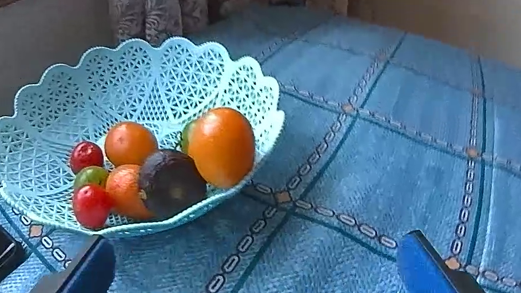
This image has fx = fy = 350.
(1) Across, is the large orange fruit seen at [222, 145] bigger than 7.4 cm?
Solution: Nope
(2) Which one's nearer, the dark avocado-like fruit seen at [170, 182] or the light blue lattice basket? Reply in plain English.
Solution: In the depth comparison of the dark avocado-like fruit seen at [170, 182] and the light blue lattice basket, the closer one is the dark avocado-like fruit.
(3) Depth-wise, which is further back, the large orange fruit seen at [222, 145] or the table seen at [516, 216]? Reply in plain English.
Solution: Of the pair the large orange fruit seen at [222, 145] and the table, the one farther out is the table.
(4) how far is the light blue lattice basket seen at [144, 79] from the dark avocado-like fruit seen at [170, 182] in real life
Reply in plain English.
Solution: The Euclidean distance from the dark avocado-like fruit seen at [170, 182] to the light blue lattice basket measures 16.3 cm.
